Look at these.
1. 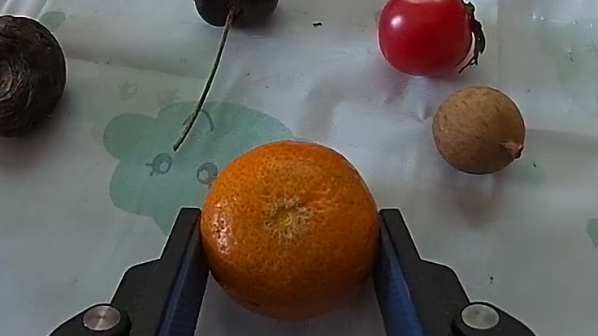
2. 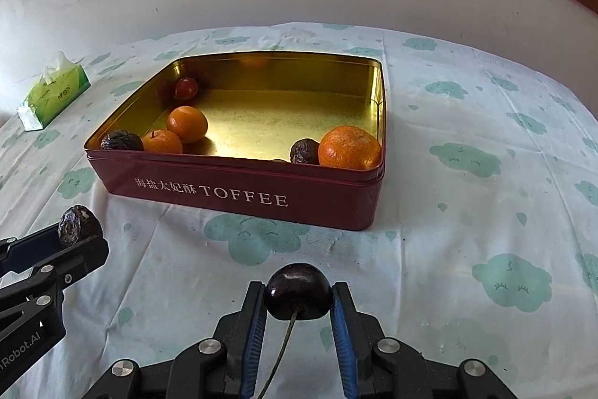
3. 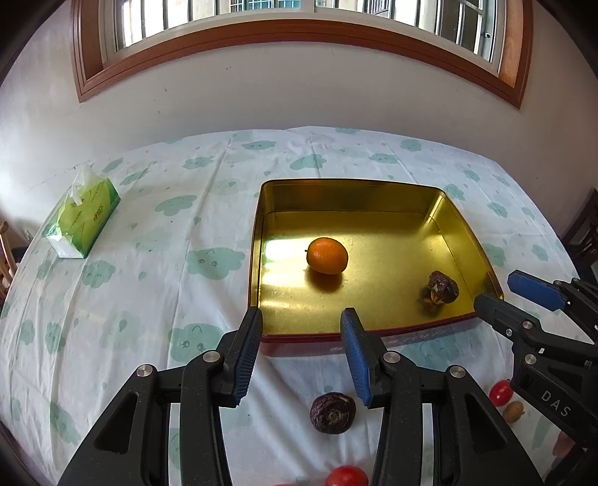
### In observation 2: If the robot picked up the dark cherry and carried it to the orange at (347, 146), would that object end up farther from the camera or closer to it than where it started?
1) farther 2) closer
1) farther

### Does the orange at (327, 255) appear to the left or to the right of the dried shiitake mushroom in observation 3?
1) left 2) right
1) left

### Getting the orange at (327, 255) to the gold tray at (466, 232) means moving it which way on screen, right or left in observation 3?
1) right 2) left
1) right

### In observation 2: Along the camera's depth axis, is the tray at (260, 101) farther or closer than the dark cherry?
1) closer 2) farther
2) farther

